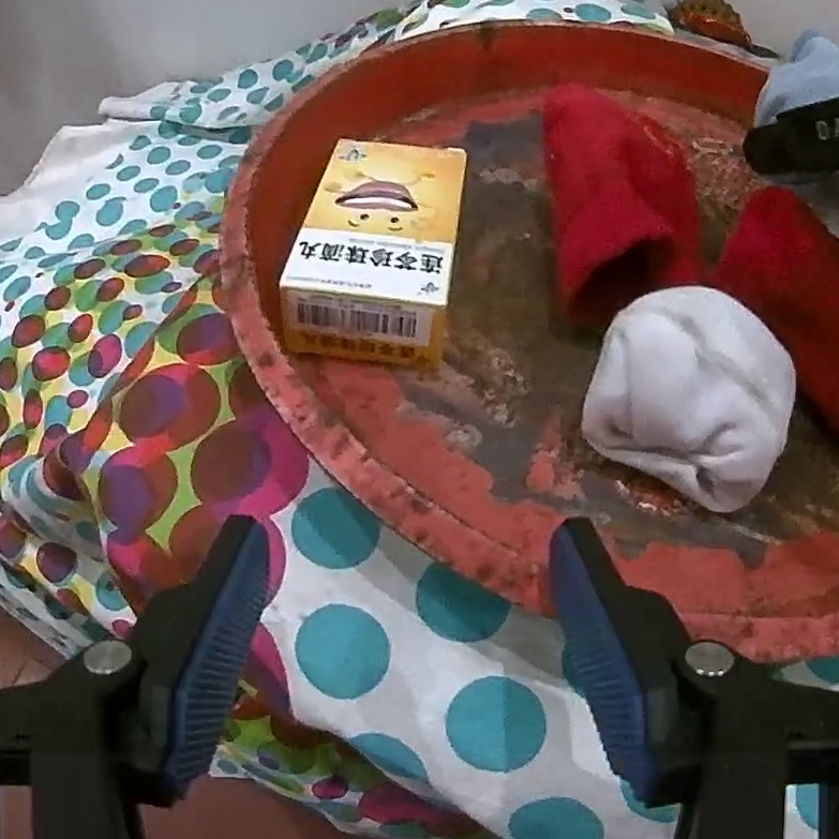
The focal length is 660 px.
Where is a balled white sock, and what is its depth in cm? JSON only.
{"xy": [687, 396], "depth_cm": 15.9}
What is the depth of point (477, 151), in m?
0.296
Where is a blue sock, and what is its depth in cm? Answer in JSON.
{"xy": [815, 75], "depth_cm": 21.2}
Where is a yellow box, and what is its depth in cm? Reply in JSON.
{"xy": [376, 257], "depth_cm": 20.0}
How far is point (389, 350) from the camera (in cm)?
20.5
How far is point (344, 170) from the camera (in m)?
0.231
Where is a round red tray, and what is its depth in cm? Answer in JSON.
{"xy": [419, 504], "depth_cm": 13.8}
